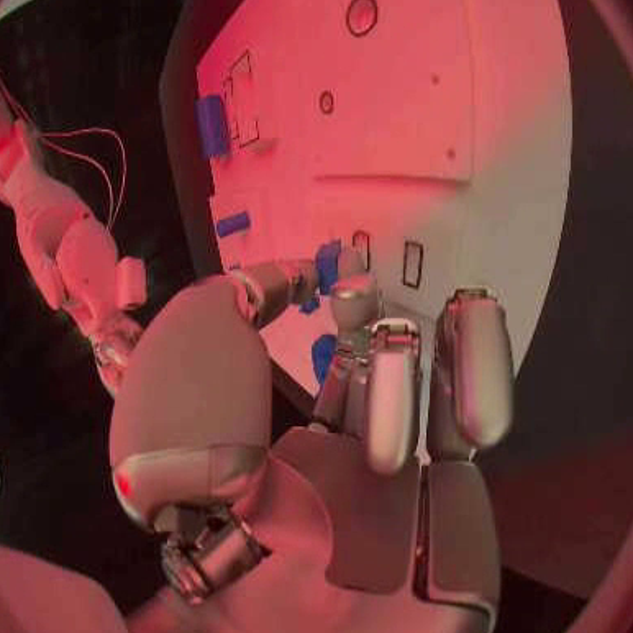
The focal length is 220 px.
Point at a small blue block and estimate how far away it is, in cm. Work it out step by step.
Location: (209, 112)
Edges: (207, 95), (217, 155)
Size in the image = sqrt((217 - 207)^2 + (155 - 95)^2) = 61 px
Real size ≈ 5.8 cm
Depth = focal length * real size / size in the image = 220 * 5.8 / 61 = 20.9 cm
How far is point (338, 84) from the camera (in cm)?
11.1
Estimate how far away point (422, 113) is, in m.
0.086
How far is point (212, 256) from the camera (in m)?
0.393
